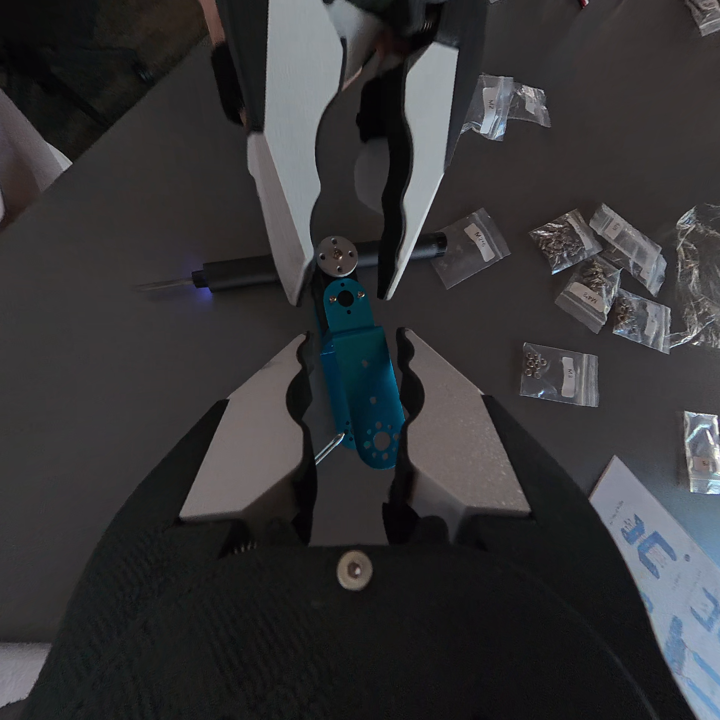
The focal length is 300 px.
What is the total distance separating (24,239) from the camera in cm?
16.2

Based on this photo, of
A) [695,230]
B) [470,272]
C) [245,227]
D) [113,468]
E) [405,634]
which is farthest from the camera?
[695,230]

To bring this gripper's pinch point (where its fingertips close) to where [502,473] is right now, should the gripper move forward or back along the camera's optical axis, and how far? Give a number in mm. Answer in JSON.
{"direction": "back", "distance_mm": 83}

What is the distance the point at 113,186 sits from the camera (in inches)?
6.93

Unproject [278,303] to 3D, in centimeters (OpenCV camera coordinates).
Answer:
(-5.1, -3.5, 18.8)

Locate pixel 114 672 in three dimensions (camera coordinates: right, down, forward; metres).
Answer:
(-0.033, 0.041, 0.040)

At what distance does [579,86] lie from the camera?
273 millimetres

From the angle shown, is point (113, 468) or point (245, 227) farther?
point (245, 227)

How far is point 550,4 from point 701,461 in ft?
1.39

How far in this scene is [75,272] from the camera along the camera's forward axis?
16.6 centimetres

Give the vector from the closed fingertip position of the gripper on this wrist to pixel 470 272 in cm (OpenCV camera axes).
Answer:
(8.2, -5.1, 6.9)

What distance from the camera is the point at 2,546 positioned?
0.470 ft

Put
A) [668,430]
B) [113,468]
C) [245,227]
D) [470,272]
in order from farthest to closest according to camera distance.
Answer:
[668,430], [470,272], [245,227], [113,468]

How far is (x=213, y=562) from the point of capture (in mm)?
55

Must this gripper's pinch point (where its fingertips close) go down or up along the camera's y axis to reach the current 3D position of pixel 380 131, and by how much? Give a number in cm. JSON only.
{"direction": "up", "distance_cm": 9.5}

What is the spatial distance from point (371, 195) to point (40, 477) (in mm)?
223

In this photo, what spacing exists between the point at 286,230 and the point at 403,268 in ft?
0.20

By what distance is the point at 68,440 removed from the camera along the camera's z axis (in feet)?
0.51

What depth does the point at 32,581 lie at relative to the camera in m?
0.14

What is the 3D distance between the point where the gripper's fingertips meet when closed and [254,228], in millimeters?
103

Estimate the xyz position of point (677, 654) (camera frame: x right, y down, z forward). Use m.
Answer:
(0.220, 0.204, 0.210)

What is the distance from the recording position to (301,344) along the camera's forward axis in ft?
0.40

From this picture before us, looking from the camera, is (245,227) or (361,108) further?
(245,227)

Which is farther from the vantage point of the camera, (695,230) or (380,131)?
(695,230)

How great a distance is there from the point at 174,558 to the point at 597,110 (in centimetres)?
42.4

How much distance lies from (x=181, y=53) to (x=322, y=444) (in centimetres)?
189.2

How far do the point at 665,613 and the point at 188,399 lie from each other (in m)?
0.35
